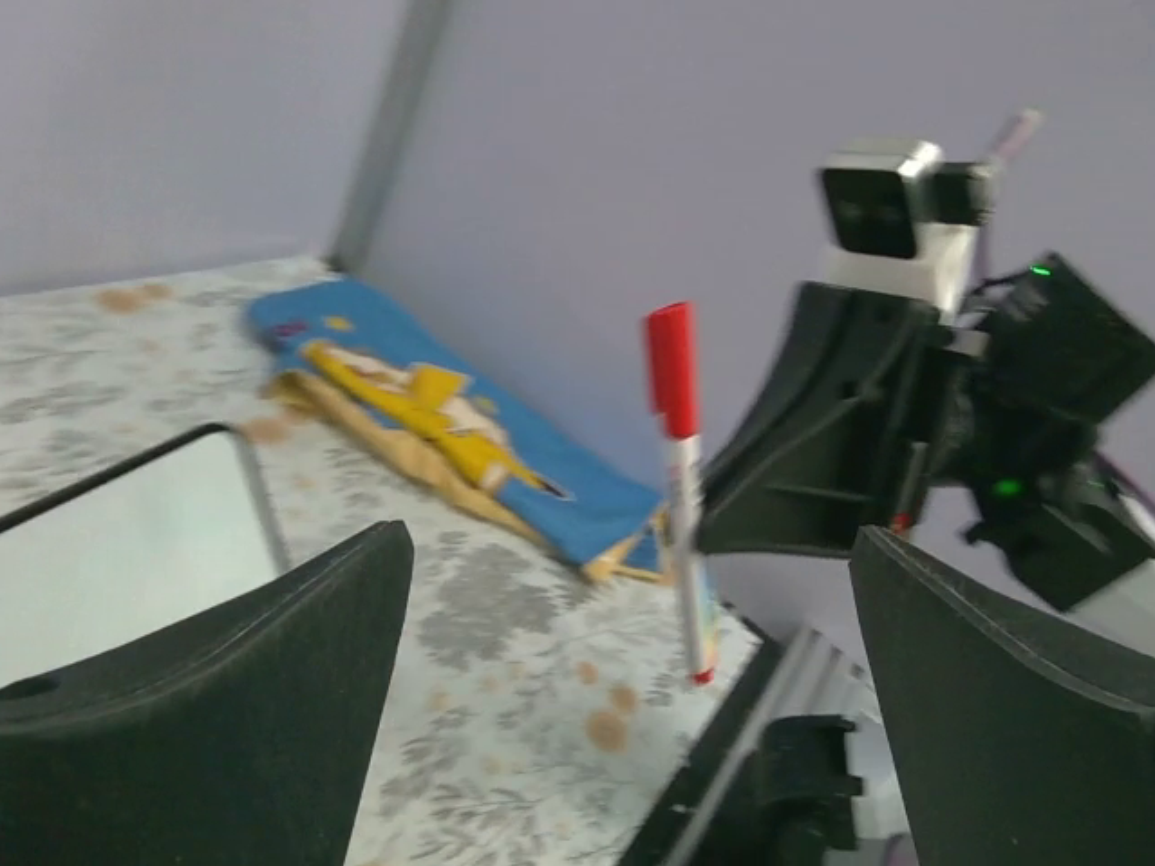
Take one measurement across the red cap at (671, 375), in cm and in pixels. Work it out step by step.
True size ≈ 4.1 cm
Endpoints: (668, 307), (675, 438)
Size in the image = √((675 - 668)² + (438 - 307)²) = 131 px
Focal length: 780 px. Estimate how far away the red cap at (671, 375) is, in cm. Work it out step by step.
Depth = focal length · true size / size in the image = 780 · 4.1 / 131 = 24.4 cm
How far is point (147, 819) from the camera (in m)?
0.069
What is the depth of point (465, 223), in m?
0.910
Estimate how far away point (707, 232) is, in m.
0.791
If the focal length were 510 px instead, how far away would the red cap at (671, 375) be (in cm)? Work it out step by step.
Depth = focal length · true size / size in the image = 510 · 4.1 / 131 = 16.0 cm
